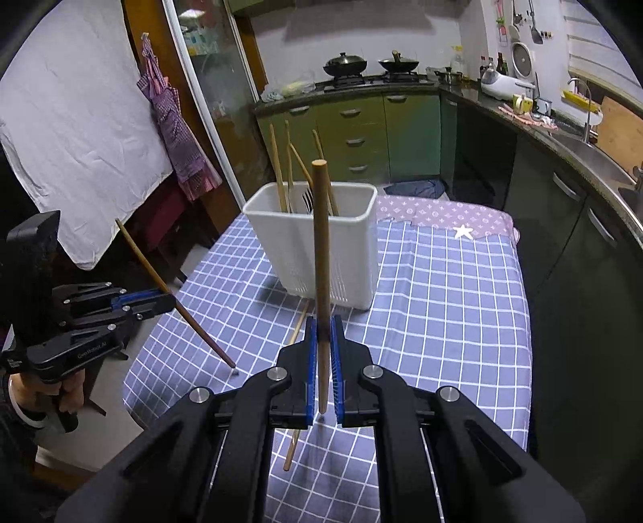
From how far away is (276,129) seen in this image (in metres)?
1.538

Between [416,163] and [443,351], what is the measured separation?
1739mm

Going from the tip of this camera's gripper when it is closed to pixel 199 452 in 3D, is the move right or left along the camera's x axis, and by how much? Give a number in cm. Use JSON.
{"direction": "left", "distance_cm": 3.3}

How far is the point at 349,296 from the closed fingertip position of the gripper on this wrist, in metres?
0.189

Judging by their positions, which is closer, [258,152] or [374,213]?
[374,213]

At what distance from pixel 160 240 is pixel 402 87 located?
1.779m

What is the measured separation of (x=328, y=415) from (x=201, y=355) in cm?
21.1

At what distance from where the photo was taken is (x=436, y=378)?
0.801 feet

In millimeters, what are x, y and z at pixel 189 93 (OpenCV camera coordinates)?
(-646, -849, 878)

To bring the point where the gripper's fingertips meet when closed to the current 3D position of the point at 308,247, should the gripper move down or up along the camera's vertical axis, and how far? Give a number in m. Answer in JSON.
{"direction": "up", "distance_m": 0.056}

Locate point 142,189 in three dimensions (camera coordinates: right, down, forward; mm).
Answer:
(-858, -370, 936)

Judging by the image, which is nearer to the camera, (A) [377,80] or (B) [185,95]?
(B) [185,95]

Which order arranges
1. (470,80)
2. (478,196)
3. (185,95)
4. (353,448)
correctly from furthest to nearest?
(470,80) > (478,196) > (185,95) > (353,448)

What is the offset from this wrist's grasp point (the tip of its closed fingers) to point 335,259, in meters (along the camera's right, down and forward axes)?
(0.016, -0.043, 0.136)

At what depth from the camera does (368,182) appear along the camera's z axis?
184.0 cm

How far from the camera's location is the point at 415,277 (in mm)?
348

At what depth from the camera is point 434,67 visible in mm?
1380

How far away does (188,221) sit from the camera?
1.491 m

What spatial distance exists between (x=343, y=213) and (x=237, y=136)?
135.7cm

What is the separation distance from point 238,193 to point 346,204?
1.179 m

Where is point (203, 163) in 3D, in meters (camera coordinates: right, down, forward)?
(-0.620, -0.541, 1.136)

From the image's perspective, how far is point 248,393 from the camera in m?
0.068

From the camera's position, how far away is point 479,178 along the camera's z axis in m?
1.036

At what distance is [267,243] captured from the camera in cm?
29.5

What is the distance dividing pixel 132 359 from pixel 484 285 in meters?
1.810

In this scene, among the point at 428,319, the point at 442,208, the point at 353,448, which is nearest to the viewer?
the point at 353,448

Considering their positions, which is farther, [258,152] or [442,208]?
[258,152]
